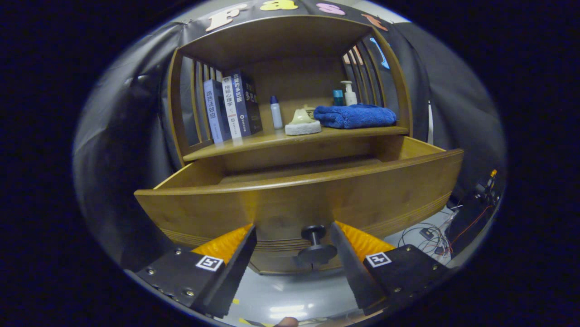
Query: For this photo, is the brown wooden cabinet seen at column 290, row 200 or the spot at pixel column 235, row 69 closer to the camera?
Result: brown wooden cabinet seen at column 290, row 200
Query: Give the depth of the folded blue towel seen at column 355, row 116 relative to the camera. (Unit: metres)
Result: 0.271
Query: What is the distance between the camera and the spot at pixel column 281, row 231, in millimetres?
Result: 145
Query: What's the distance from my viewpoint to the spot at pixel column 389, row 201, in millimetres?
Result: 138
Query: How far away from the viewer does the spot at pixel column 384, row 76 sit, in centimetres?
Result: 52.1
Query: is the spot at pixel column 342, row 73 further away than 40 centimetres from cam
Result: Yes
